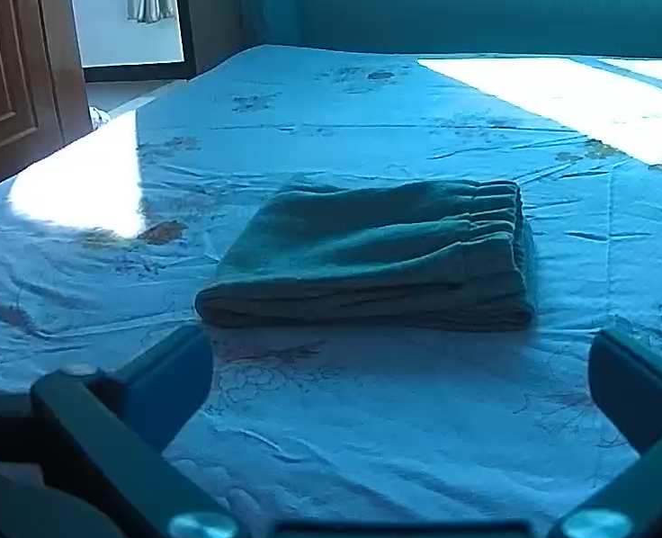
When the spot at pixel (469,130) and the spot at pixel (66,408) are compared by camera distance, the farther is the spot at pixel (469,130).
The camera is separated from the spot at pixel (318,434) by 466 mm.
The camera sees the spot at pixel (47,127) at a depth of 2590 mm.
